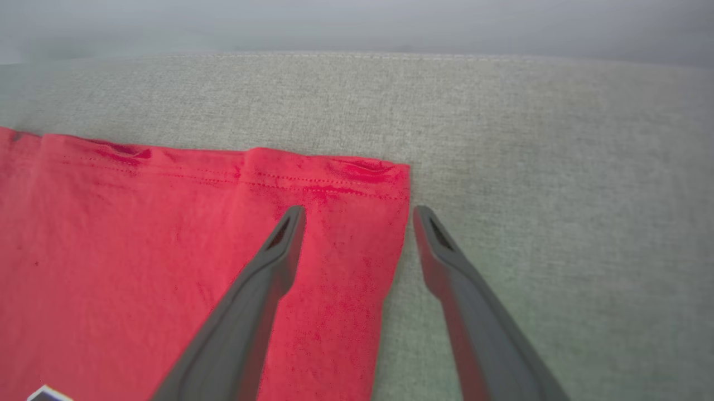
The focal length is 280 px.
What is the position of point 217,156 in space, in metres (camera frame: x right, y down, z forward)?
(-0.080, -0.024, 0.156)

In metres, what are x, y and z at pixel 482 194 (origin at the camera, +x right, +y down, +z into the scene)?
(0.060, -0.001, 0.127)

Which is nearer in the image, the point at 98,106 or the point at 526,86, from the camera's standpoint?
the point at 526,86

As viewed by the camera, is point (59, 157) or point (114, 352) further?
point (59, 157)

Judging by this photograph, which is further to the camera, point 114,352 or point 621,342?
point 114,352

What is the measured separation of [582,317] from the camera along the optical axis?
109 millimetres

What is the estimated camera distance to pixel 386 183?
0.443 feet

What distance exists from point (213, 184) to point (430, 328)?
13.3 cm

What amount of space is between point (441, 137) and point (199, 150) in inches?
5.45

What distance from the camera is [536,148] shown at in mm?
130

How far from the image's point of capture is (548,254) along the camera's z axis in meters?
0.117

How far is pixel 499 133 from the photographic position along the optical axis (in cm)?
13.5

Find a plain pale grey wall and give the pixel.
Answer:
(357, 23)

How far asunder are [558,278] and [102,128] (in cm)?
28.0

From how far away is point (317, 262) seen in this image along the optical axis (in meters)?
0.130

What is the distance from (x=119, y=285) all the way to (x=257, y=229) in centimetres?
8.7

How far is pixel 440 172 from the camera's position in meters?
0.134

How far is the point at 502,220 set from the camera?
4.84 inches
